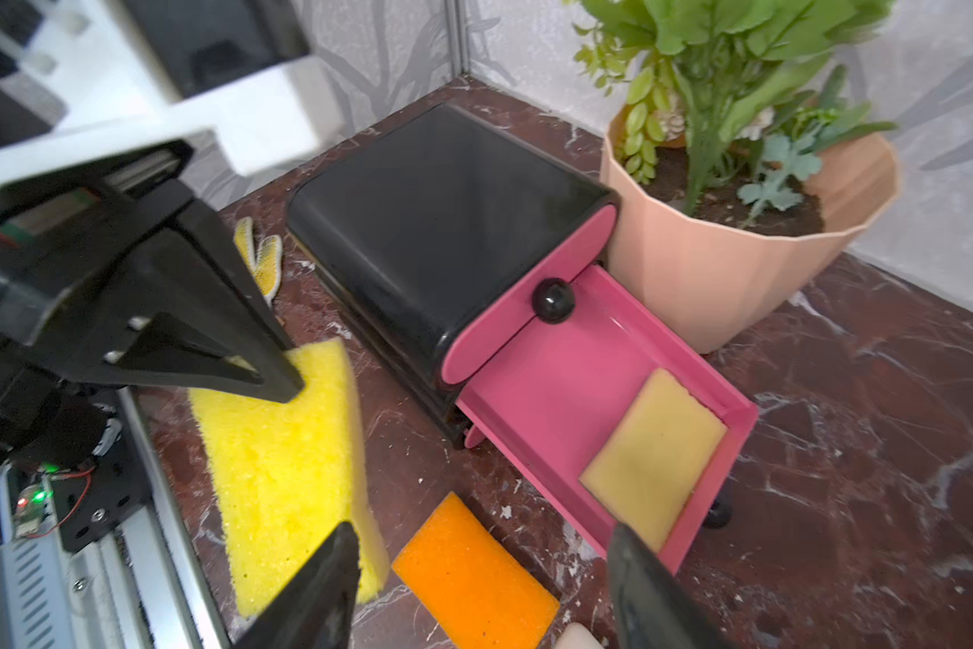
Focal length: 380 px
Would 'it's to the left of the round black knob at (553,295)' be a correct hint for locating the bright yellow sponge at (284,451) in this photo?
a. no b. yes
b. yes
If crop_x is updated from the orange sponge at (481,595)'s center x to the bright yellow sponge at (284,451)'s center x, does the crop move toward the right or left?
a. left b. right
a. left
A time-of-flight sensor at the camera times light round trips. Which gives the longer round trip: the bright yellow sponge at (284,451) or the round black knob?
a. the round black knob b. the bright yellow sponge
a. the round black knob
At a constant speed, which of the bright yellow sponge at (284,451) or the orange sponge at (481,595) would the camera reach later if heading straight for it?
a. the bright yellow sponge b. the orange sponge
b. the orange sponge
